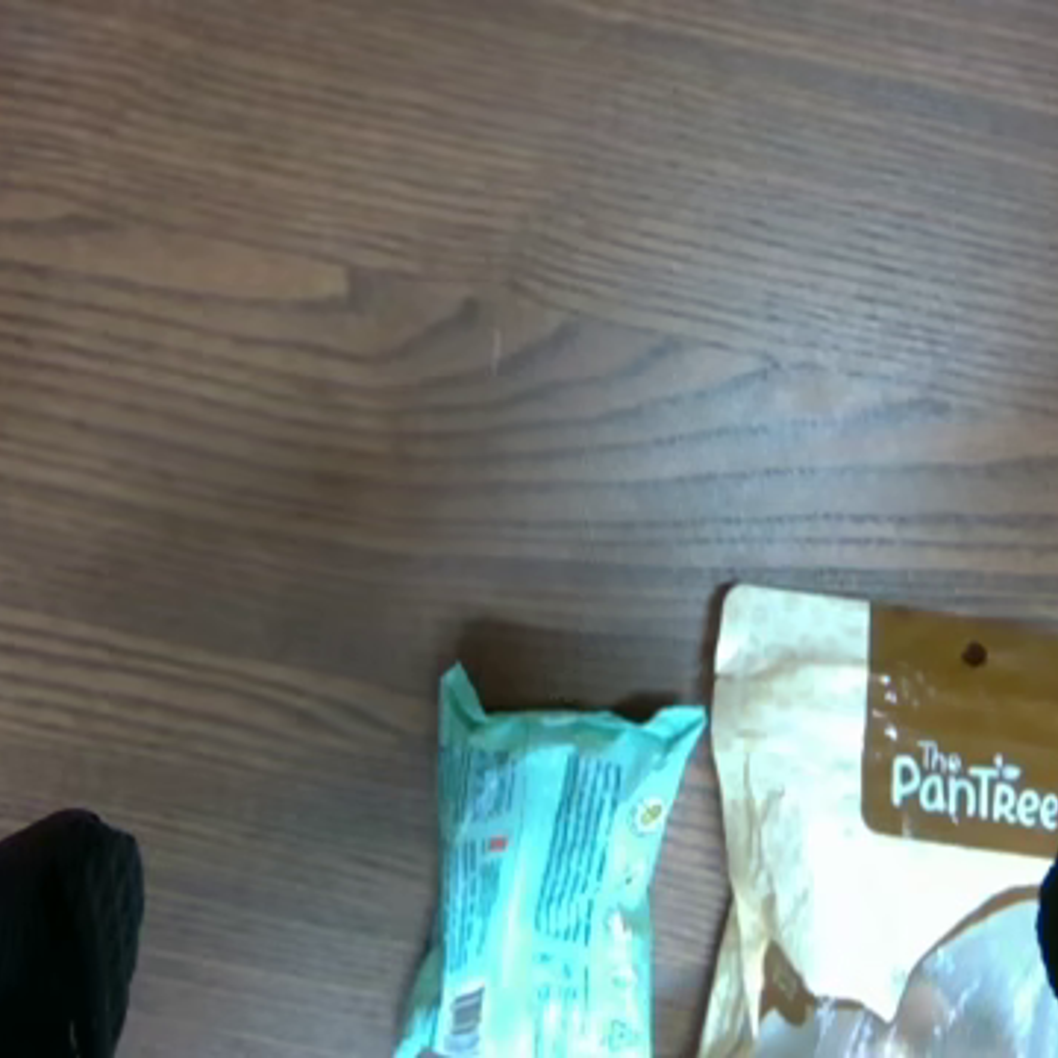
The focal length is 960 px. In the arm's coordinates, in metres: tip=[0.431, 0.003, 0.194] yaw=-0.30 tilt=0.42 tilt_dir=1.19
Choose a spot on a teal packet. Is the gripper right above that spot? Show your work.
Teal packet: at (556, 780)
Spot straight below the gripper: (556, 616)
Gap right in the picture ≈ 0.000 m
Gap up in the picture ≈ -0.042 m
Picture right, in the arm's axes = (cos(yaw), sin(yaw)) = (cos(-0.30), sin(-0.30)) = (0.955, -0.296)
Picture up, in the arm's axes = (-sin(yaw), cos(yaw)) = (0.296, 0.955)
Move = gap right × picture right + gap up × picture up = 0.000 × (0.955, -0.296) + (-0.042) × (0.296, 0.955) = (-0.012, -0.040) m
Goal = tip + move = (0.431, 0.003) + (-0.012, -0.040) = (0.419, -0.037) m
Length of the move = √((-0.012)² + (-0.040)²) = 0.042 m
Lined up (within 0.02 m)? 0.042 ≥ 0.02, so no
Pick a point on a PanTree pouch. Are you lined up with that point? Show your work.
PanTree pouch: at (927, 736)
Spot straight below the gripper: (556, 616)
Gap right in the picture ≈ 0.107 m
Gap up in the picture ≈ -0.031 m
Picture right, in the arm's axes = (cos(yaw), sin(yaw)) = (cos(-0.30), sin(-0.30)) = (0.955, -0.296)
Picture up, in the arm's axes = (-sin(yaw), cos(yaw)) = (0.296, 0.955)
Move = gap right × picture right + gap up × picture up = 0.107 × (0.955, -0.296) + (-0.031) × (0.296, 0.955) = (0.093, -0.061) m
Goal = tip + move = (0.431, 0.003) + (0.093, -0.061) = (0.524, -0.058) m
Length of the move = √(0.093² + (-0.061)²) = 0.111 m
Lined up (within 0.02 m)? 0.111 ≥ 0.02, so no
